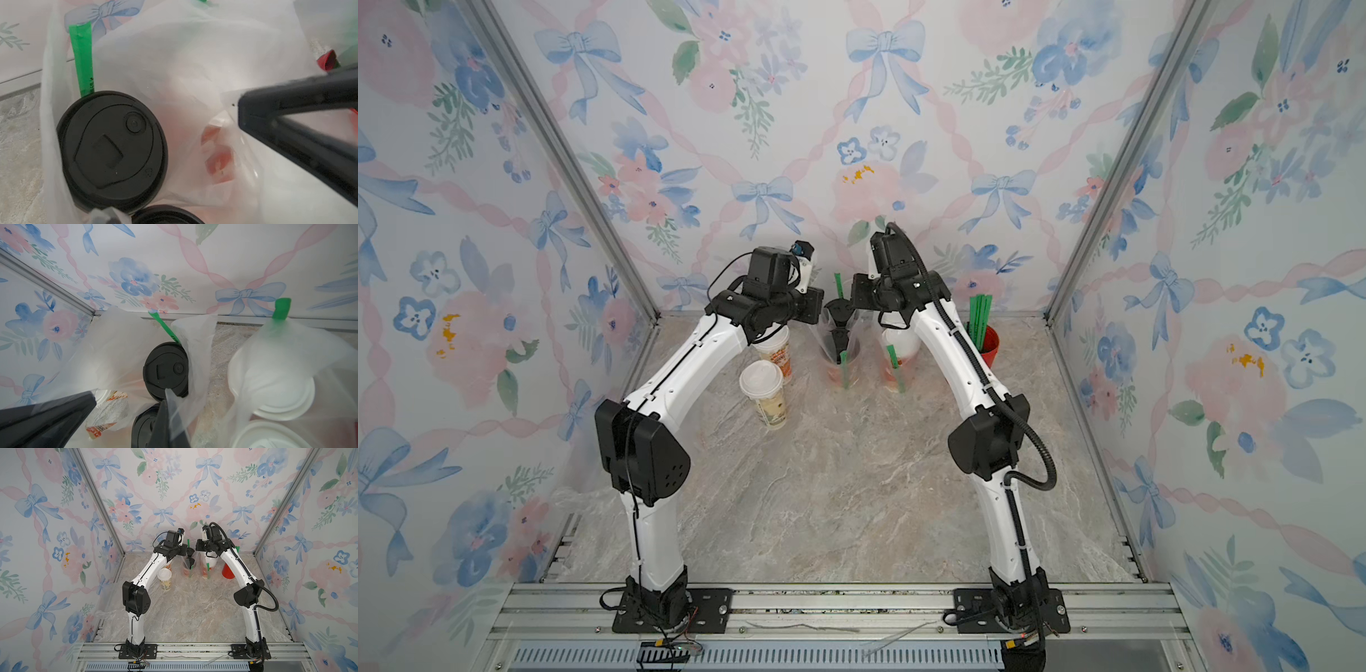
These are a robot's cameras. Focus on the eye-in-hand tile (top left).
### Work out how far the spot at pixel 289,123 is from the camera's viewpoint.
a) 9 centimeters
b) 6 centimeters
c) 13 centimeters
c) 13 centimeters

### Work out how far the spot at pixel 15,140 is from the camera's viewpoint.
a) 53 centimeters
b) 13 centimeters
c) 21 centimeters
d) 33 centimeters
d) 33 centimeters

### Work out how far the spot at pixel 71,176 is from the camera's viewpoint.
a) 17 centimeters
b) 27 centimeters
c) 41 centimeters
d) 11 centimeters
a) 17 centimeters

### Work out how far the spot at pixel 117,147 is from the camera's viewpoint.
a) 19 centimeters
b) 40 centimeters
a) 19 centimeters

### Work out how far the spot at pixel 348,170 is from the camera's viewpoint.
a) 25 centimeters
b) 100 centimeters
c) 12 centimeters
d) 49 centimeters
c) 12 centimeters

